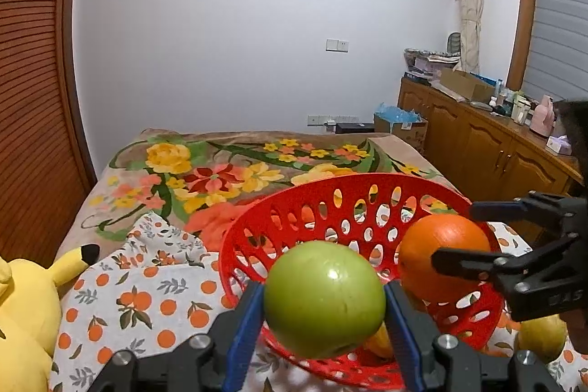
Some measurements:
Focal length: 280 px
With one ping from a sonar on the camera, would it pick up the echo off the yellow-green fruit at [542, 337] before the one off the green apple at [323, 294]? no
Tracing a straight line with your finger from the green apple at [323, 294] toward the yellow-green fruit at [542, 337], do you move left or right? right
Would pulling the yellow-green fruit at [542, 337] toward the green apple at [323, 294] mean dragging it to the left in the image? yes
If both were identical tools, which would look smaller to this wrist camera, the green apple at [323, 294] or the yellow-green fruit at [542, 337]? the yellow-green fruit
